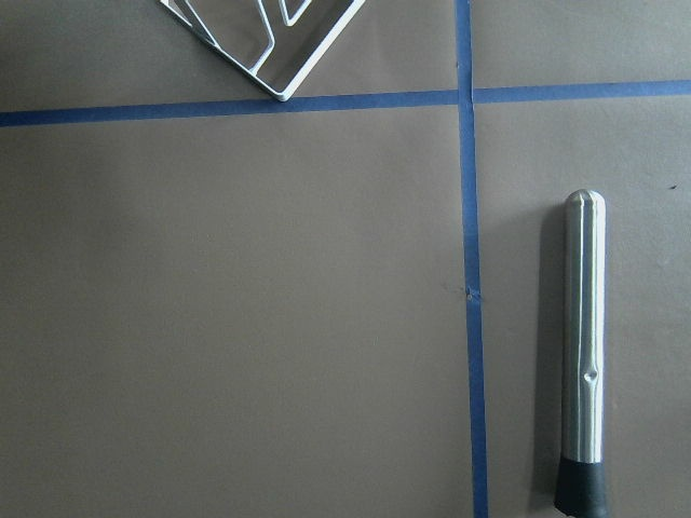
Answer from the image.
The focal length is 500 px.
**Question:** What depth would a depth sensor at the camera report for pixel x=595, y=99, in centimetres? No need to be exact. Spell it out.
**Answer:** thirty-four centimetres

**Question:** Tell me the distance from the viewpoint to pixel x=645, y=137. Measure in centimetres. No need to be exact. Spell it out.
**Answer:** thirty-four centimetres

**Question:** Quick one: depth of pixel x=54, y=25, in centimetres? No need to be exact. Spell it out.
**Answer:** thirty-four centimetres

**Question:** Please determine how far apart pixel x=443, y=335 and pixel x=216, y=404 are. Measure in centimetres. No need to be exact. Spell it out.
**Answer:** sixteen centimetres

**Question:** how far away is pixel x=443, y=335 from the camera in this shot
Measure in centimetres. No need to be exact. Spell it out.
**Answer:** thirty-four centimetres

